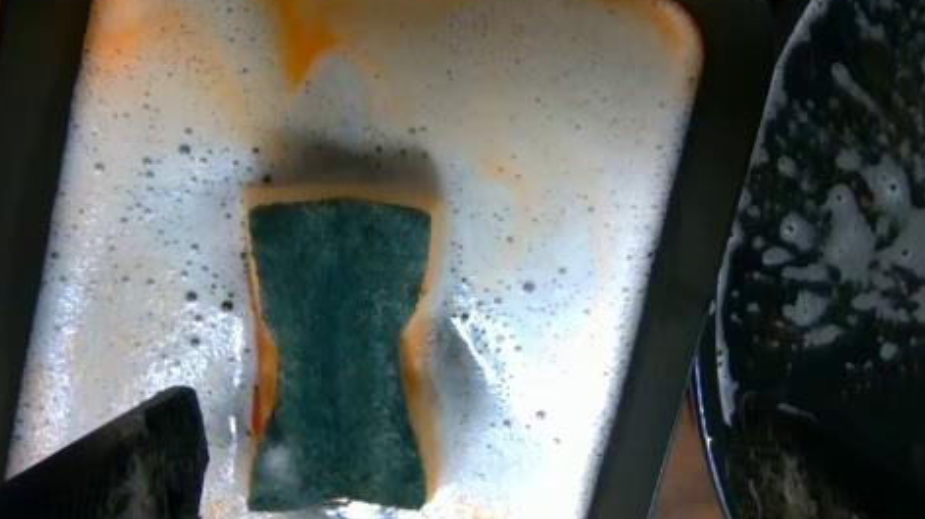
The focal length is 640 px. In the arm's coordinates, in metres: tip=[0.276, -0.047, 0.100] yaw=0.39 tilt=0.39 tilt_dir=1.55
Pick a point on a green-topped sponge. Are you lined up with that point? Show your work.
Green-topped sponge: pixel (340, 349)
Going straight down, the gripper lands at: (417, 295)
Gap right in the image ≈ -0.021 m
Gap up in the image ≈ -0.014 m
Image right, in the arm's axes = (cos(yaw), sin(yaw)) = (cos(0.39), sin(0.39)) = (0.925, 0.380)
Image up, in the arm's axes = (-sin(yaw), cos(yaw)) = (-0.380, 0.925)
Move = gap right × image right + gap up × image up = -0.021 × (0.925, 0.380) + (-0.014) × (-0.380, 0.925) = (-0.014, -0.021) m
Target = tip + move = (0.276, -0.047) + (-0.014, -0.021) = (0.262, -0.068) m
Distance to move = √((-0.014)² + (-0.021)²) = 0.025 m
Lined up (within 0.02 m)? 0.025 ≥ 0.02, so no
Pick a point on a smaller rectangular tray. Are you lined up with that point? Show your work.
Smaller rectangular tray: pixel (2, 237)
Going straight down, the gripper lands at: (417, 295)
Gap right in the image ≈ -0.112 m
Gap up in the image ≈ 0.014 m
Image right, in the arm's axes = (cos(yaw), sin(yaw)) = (cos(0.39), sin(0.39)) = (0.925, 0.380)
Image up, in the arm's axes = (-sin(yaw), cos(yaw)) = (-0.380, 0.925)
Move = gap right × image right + gap up × image up = -0.112 × (0.925, 0.380) + 0.014 × (-0.380, 0.925) = (-0.109, -0.030) m
Target = tip + move = (0.276, -0.047) + (-0.109, -0.030) = (0.167, -0.077) m
Distance to move = √((-0.109)² + (-0.030)²) = 0.113 m
Lined up (within 0.02 m)? 0.113 ≥ 0.02, so no
